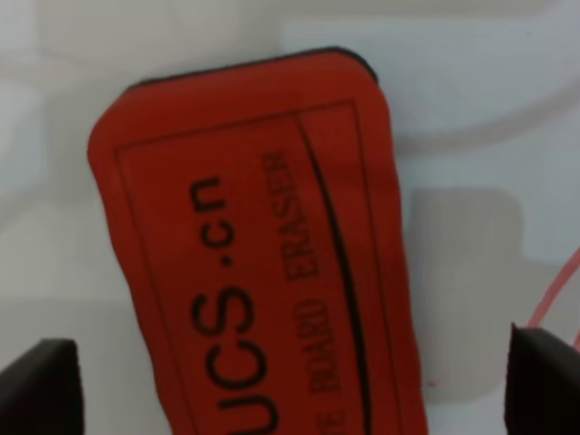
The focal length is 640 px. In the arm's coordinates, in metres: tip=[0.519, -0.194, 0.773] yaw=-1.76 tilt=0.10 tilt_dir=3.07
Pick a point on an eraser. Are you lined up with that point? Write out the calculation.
Eraser: pixel (252, 266)
Where the gripper would land: (292, 334)
Offset right in the image ≈ -0.008 m
Offset up in the image ≈ 0.016 m
Image right, in the arm's axes = (cos(yaw), sin(yaw)) = (cos(-1.76), sin(-1.76)) = (-0.188, -0.982)
Image up, in the arm's axes = (-sin(yaw), cos(yaw)) = (0.982, -0.188)
Move = offset right * image right + offset up * image up = -0.008 * (-0.188, -0.982) + 0.016 * (0.982, -0.188) = (0.017, 0.005) m
New position = tip + move = (0.519, -0.194) + (0.017, 0.005) = (0.536, -0.189) m
Length of the move = sqrt(0.017^2 + 0.005^2) = 0.018 m
Lined up (within 0.02 m)? 0.018 < 0.02, so yes
